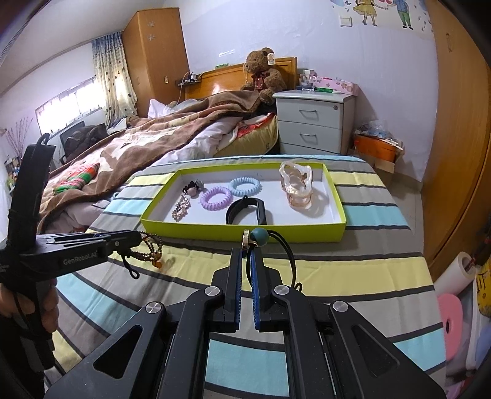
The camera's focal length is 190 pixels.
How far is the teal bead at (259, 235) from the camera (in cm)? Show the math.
Physical size ~ 1.3 cm
Edge pixels: (254, 229), (266, 243)
Size in the image = sqrt((266 - 254)**2 + (243 - 229)**2) = 18 px
Depth = focal length * physical size / size in the image = 190 * 1.3 / 18 = 13.7 cm
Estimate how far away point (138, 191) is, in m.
0.390
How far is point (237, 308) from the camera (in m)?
0.071
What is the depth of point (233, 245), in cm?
23.4
